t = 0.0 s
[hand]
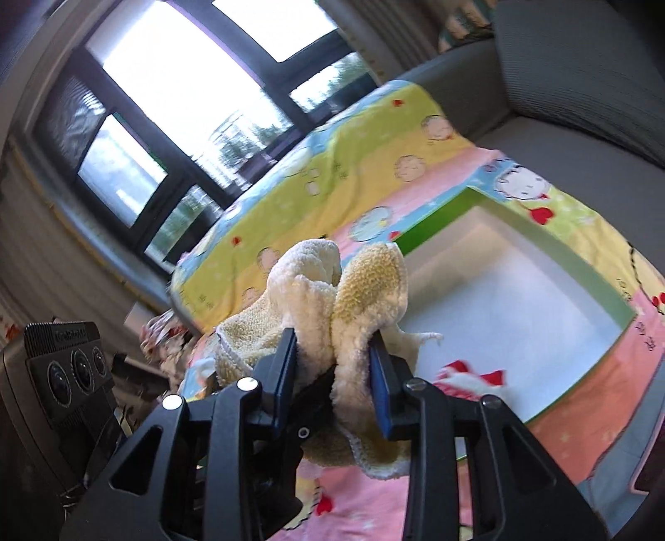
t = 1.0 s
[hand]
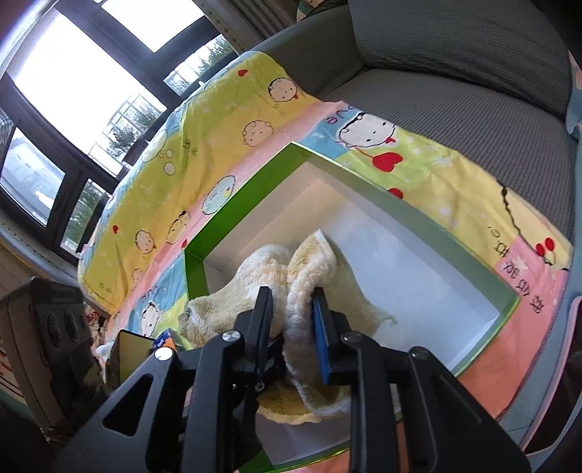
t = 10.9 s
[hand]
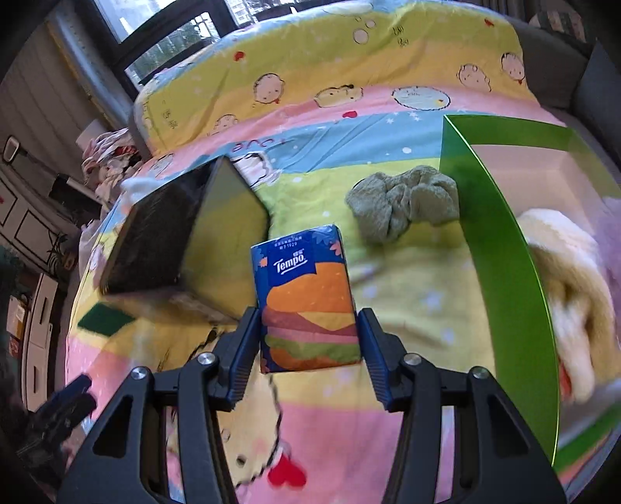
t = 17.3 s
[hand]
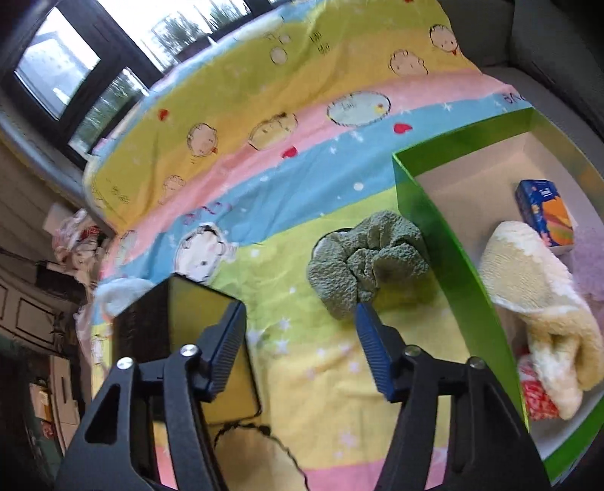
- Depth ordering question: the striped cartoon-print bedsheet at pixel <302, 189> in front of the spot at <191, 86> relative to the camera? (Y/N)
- Y.
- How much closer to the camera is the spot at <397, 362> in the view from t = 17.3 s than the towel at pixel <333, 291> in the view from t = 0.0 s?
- 2.0 inches.
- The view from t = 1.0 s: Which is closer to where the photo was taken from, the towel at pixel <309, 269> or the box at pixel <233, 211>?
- The towel.
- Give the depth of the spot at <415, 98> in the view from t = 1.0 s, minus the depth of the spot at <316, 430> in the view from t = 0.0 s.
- 8.3 inches.
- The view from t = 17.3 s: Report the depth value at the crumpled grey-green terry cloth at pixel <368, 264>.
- 6.7 inches.
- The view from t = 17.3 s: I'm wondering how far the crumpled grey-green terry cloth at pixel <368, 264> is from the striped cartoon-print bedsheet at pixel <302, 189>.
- 5.5 inches.
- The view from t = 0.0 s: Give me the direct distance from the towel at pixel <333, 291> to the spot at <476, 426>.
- 3.4 inches.
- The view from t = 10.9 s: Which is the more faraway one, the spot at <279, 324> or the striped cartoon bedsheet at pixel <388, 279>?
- The striped cartoon bedsheet at pixel <388, 279>.
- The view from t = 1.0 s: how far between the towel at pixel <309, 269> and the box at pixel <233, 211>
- 7.0 inches.
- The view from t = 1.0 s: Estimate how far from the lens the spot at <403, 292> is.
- 6.5 inches.
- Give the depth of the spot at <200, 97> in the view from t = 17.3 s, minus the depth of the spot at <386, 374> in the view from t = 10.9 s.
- 10.8 inches.
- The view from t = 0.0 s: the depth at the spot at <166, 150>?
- 38.7 inches.
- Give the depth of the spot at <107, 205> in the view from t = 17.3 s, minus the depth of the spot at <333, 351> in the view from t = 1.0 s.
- 14.1 inches.
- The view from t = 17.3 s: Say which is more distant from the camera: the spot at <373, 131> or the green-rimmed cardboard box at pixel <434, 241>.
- The spot at <373, 131>.
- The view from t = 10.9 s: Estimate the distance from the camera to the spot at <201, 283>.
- 5.3 inches.
